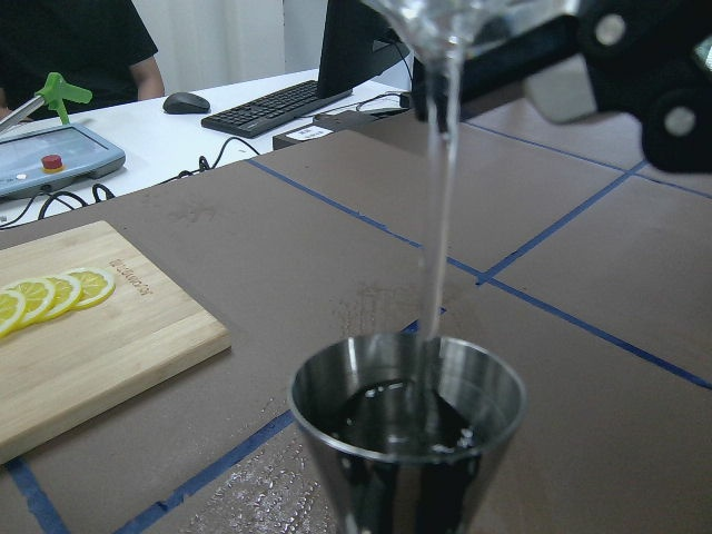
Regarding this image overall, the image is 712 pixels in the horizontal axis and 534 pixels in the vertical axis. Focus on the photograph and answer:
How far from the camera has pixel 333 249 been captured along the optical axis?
0.543 metres

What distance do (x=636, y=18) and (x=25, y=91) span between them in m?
1.628

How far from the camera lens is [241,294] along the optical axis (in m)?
0.471

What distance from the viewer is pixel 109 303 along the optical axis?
0.424 m

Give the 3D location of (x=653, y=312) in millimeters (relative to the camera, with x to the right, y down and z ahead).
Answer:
(274, 39, 476)

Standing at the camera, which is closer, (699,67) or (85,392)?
(699,67)

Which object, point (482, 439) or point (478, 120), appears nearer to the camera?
point (482, 439)

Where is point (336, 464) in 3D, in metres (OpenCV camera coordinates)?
(-0.004, 0.036, 0.097)

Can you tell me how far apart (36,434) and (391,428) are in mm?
289

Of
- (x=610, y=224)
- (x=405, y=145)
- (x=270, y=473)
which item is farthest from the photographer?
(x=405, y=145)

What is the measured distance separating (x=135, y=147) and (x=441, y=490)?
1079 millimetres

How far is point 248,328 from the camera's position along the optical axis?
432 mm

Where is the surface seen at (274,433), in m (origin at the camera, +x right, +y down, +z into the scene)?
(-0.055, 0.109, 0.344)

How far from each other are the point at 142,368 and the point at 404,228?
1.068ft

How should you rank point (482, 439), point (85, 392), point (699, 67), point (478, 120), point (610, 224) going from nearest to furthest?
1. point (699, 67)
2. point (482, 439)
3. point (85, 392)
4. point (610, 224)
5. point (478, 120)

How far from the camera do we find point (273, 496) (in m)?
0.307

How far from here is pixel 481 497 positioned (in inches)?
4.17

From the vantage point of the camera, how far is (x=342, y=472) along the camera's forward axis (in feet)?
0.319

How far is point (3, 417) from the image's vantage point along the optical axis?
325mm

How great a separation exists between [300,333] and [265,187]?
0.290 metres

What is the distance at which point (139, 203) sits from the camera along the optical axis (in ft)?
2.006

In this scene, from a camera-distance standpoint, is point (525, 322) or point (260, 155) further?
point (260, 155)

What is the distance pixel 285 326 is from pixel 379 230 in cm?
19.2
